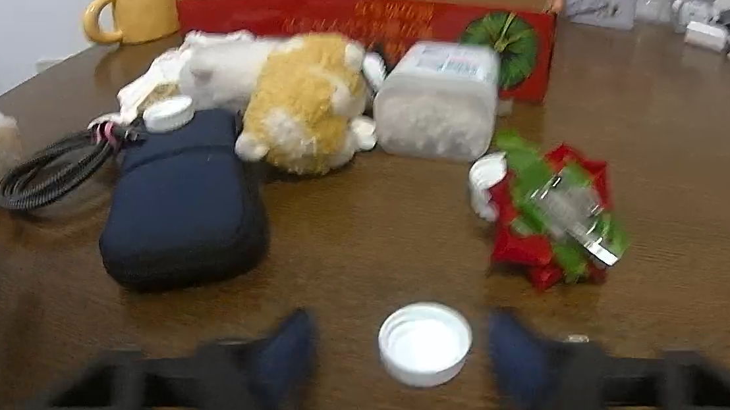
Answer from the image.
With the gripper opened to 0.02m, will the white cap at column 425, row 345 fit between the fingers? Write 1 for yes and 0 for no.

0

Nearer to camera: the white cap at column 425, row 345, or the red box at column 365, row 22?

the white cap

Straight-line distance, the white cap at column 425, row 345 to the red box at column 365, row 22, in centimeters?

26.9cm

